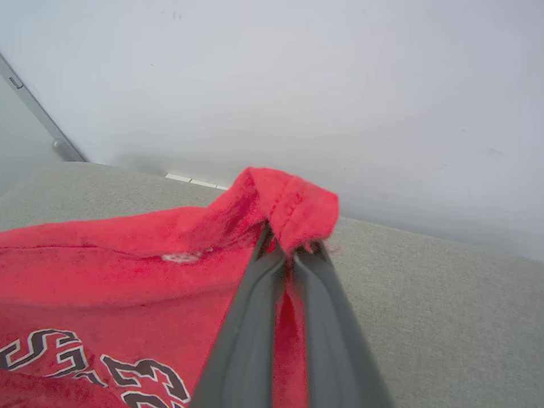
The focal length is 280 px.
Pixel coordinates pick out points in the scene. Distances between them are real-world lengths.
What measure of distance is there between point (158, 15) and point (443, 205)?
2.092 feet

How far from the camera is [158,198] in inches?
22.10

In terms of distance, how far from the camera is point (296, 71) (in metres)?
0.457

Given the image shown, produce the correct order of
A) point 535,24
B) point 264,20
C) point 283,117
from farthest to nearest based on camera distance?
point 283,117 > point 264,20 > point 535,24

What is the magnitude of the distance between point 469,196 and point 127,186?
0.688 meters

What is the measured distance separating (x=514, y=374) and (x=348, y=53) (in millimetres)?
473

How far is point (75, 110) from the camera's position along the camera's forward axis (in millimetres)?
751

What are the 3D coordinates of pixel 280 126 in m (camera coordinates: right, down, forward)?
(0.016, -0.153, 0.547)

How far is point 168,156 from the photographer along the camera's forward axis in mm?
742

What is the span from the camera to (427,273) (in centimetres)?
39.8

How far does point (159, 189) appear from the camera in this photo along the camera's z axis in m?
0.585

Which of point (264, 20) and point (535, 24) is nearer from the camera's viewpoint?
point (535, 24)

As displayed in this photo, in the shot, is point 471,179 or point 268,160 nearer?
point 471,179

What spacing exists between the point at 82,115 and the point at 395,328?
88.3cm

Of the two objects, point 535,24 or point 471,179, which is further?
point 471,179

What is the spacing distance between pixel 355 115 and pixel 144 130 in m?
0.517

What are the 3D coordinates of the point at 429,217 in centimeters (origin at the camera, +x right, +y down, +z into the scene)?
(33.4, 2.8, 56.7)

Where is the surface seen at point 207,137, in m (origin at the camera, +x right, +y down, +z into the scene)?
(-0.147, -0.153, 0.641)

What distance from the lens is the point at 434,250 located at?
16.89 inches

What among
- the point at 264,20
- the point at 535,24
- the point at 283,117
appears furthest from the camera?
the point at 283,117

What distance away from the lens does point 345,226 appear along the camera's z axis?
0.475m

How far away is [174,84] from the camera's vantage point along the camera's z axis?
570mm

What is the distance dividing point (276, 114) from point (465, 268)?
1.354ft
